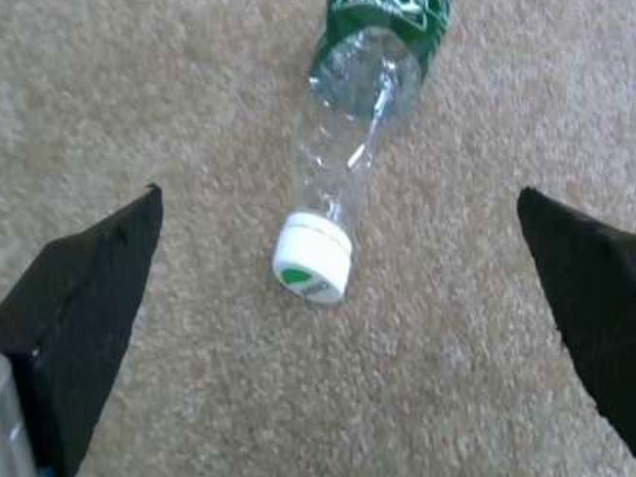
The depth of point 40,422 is 7.2 cm.
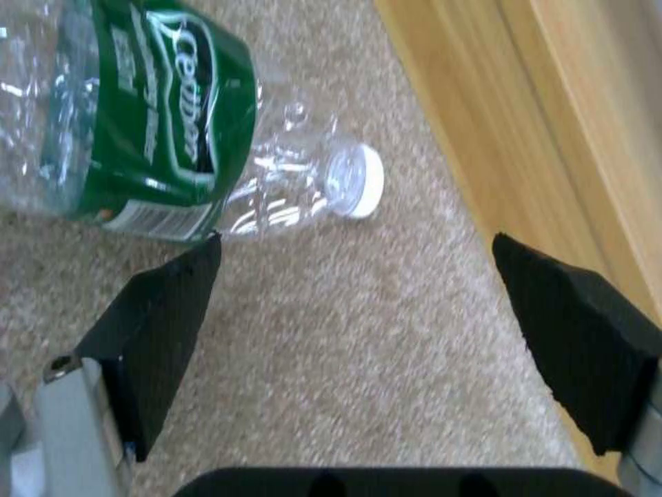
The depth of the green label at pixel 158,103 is 10.2 cm.
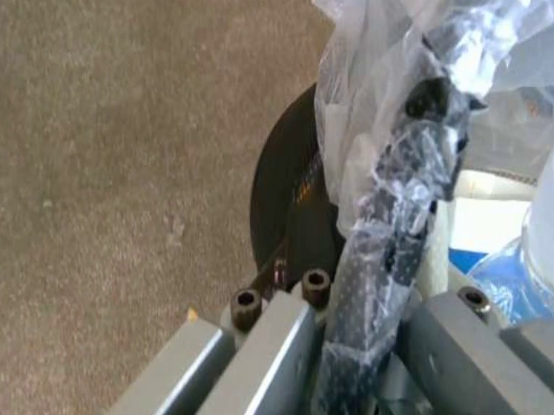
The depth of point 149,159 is 33.8 cm.
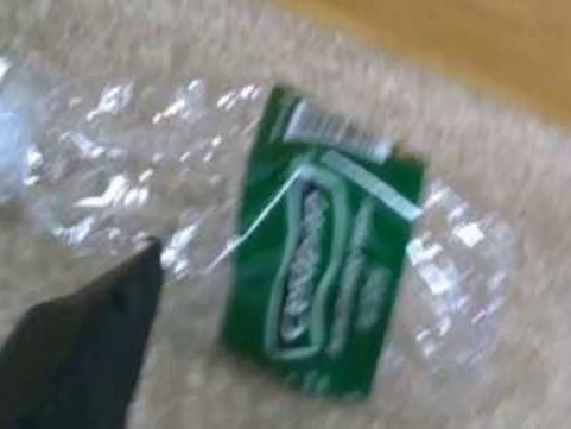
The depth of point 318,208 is 16.3 cm.
